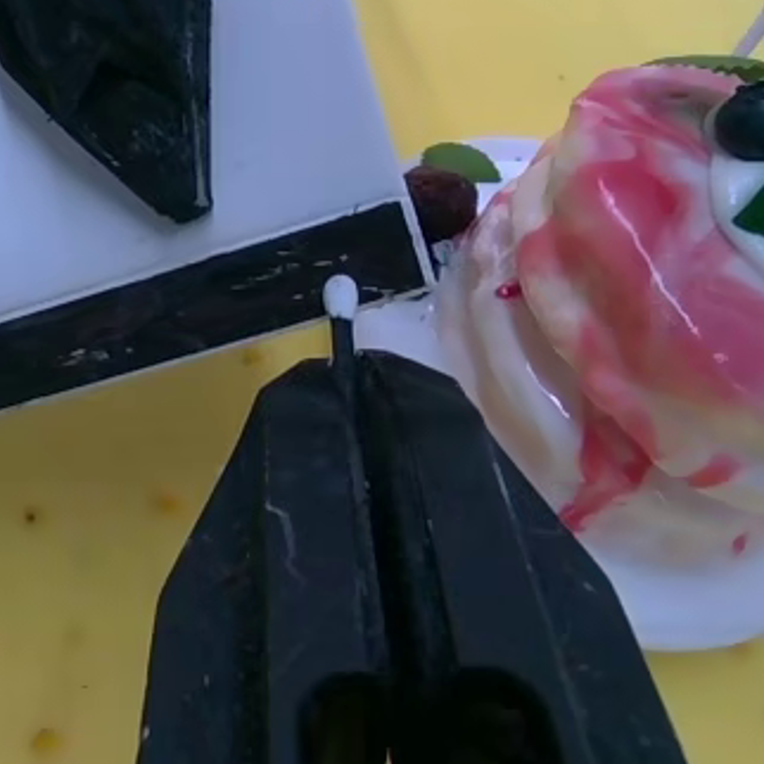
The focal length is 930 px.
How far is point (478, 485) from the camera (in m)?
0.071
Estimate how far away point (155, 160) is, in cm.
11.1
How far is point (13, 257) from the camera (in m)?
0.118
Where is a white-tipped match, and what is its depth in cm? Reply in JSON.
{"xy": [342, 297], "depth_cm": 10.7}
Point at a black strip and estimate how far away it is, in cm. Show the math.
Location: (257, 290)
Edges: (107, 290), (132, 372)
Apparent size = √((132 - 107)² + (372 - 290)²) = 86 px
Physical size ≈ 1.1 cm
Depth = focal length × physical size / apparent size = 930 × 1.1 / 86 = 11.9 cm
